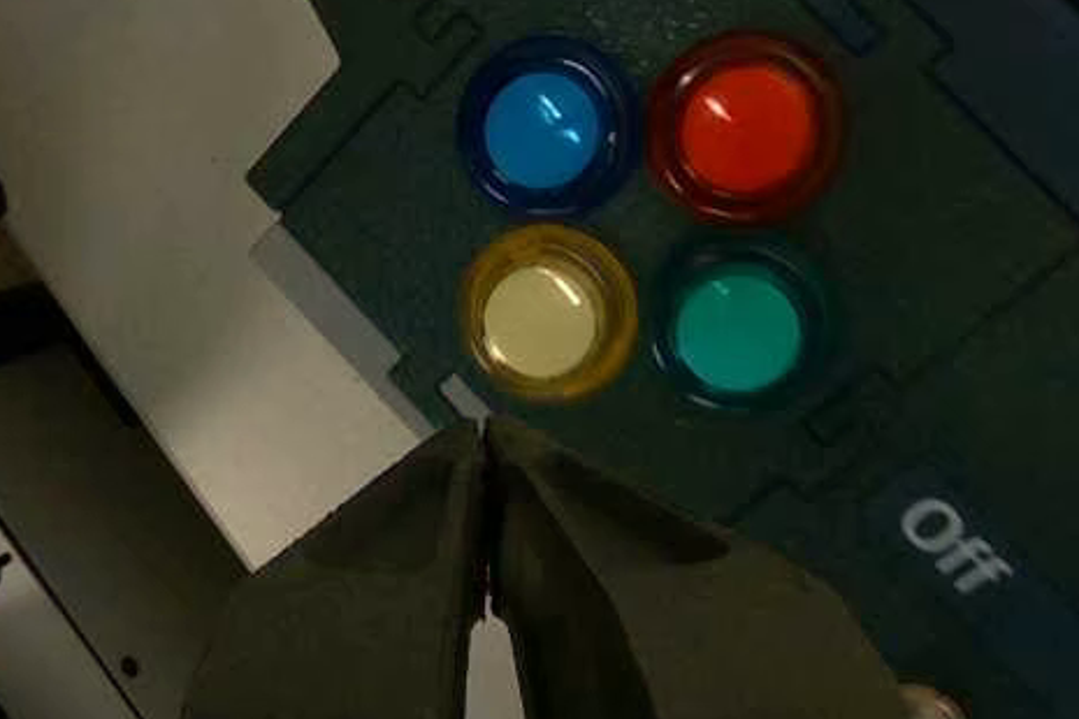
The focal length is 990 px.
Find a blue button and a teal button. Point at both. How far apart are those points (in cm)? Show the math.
Blue button: pixel (539, 128), depth ~ 16.6 cm
Teal button: pixel (739, 325), depth ~ 16.2 cm
Offset in the image plane ~ 4.6 cm
Depth offset = 16.6 - 16.2 = 0.4 cm
Total distance = sqrt(offset in the image plane**2 + depth offset**2) = sqrt(4.6**2 + 0.4**2) = 4.6 cm
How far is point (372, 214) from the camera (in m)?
0.19
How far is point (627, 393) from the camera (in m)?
0.18
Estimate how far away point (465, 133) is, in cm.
17.4
